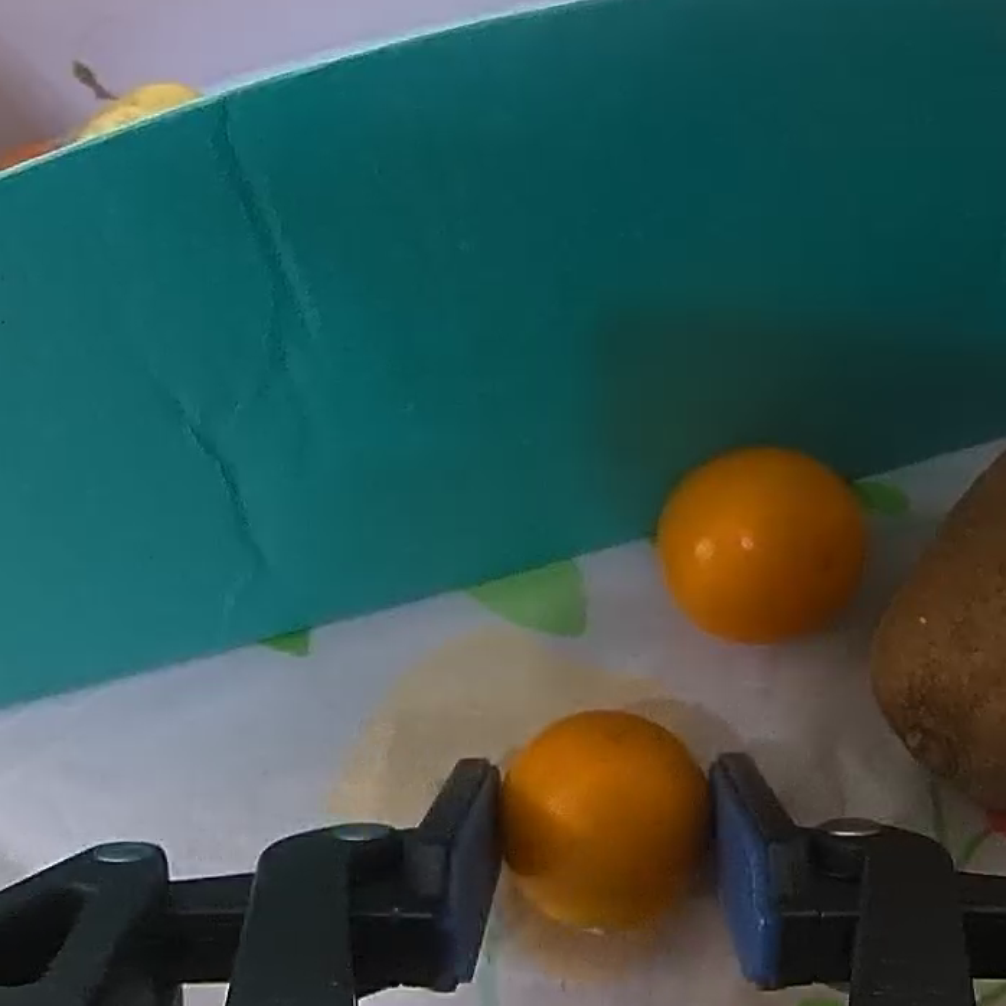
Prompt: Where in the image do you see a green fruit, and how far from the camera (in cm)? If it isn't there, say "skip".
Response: skip

Prompt: Locate a round orange fruit and estimate the distance from the camera (cm). If it isn't there, say "skip".
Response: (761, 544), 16.6 cm

Prompt: Locate a teal cardboard box with one point. If it isn't there, say "skip".
Response: (448, 322)

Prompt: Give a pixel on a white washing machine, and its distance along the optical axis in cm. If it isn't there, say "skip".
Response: skip

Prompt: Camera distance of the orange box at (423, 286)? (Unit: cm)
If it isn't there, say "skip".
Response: skip

